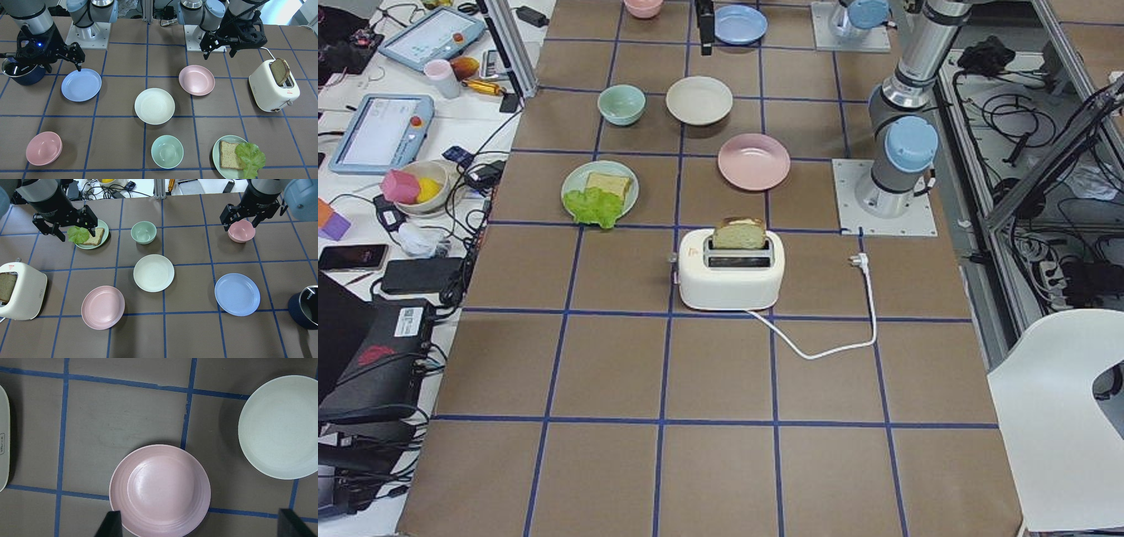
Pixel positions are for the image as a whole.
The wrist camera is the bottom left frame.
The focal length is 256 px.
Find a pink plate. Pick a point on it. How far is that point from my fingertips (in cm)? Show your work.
Where the fingertips would meet: at (197, 515), depth: about 16.0 cm
Pink plate: at (160, 491), depth: about 53.3 cm
Forward = object depth - fingertip depth = 53.3 - 16.0 = 37.3 cm
Right of the fingertips: about -4.9 cm
Down from the fingertips: about 8.4 cm
Total distance = sqrt(forward^2 + right^2 + down^2) = sqrt(37.3^2 + (-4.9)^2 + 8.4^2) = 38.5 cm
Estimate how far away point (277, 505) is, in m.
0.54
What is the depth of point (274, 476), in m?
0.50
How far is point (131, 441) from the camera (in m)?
0.52
